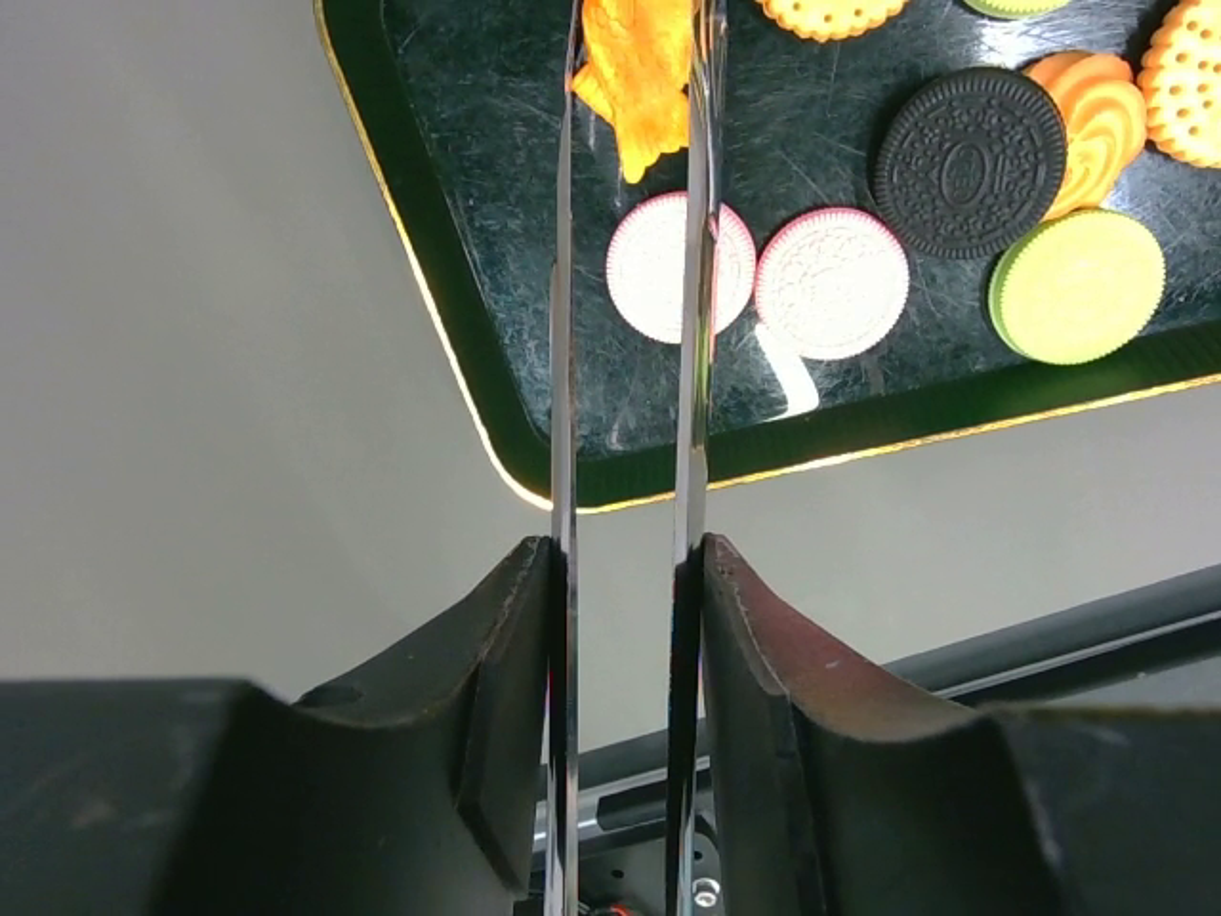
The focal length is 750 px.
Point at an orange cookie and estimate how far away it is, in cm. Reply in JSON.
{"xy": [1096, 96], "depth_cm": 18.7}
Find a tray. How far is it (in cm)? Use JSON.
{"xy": [451, 81], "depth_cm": 21.4}
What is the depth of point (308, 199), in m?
0.24
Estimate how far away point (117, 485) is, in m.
0.29
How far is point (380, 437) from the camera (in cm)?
27.3
